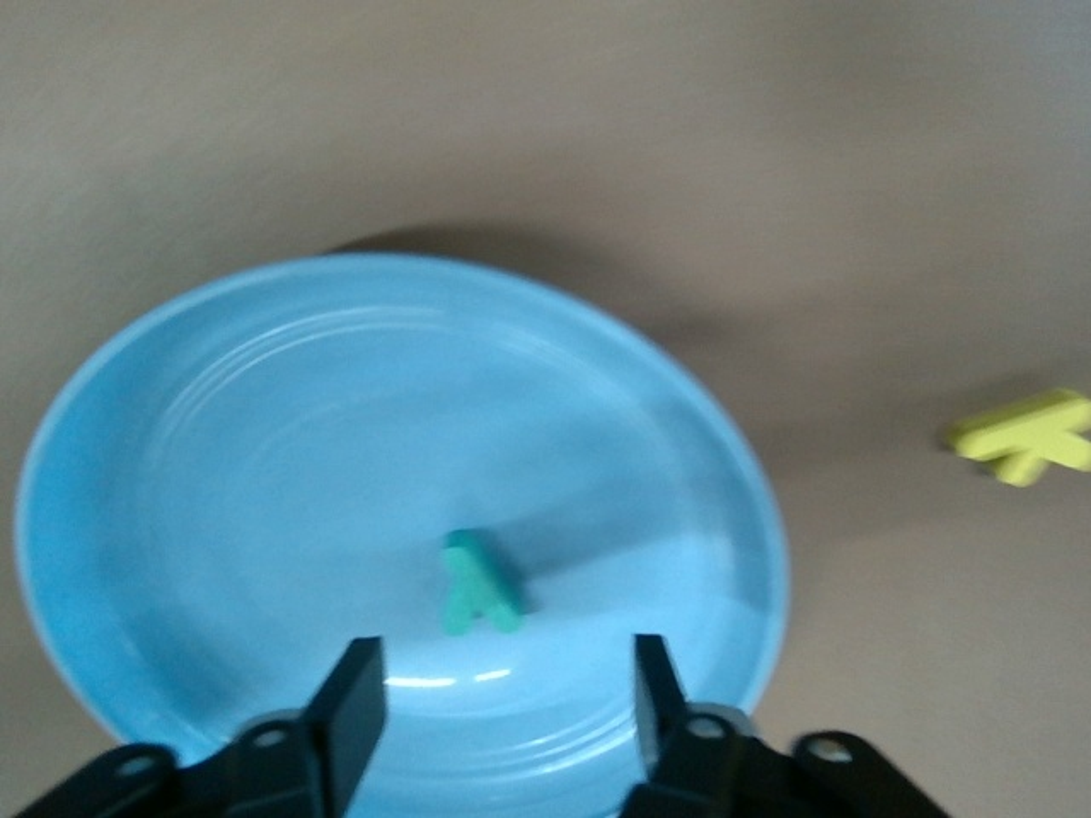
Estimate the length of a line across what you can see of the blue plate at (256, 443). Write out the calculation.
Real size ~ 18.8 cm
Opposite edges: (16, 535), (783, 535)
Size in the image = 783 - 16 = 767 px
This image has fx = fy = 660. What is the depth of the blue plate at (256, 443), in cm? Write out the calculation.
Depth = focal length * real size / size in the image = 660 * 18.8 / 767 = 16.2 cm
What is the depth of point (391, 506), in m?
0.180
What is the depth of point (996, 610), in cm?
20.4
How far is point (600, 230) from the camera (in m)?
0.154
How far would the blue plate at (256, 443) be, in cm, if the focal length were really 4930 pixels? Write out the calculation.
Depth = focal length * real size / size in the image = 4930 * 18.8 / 767 = 120.8 cm
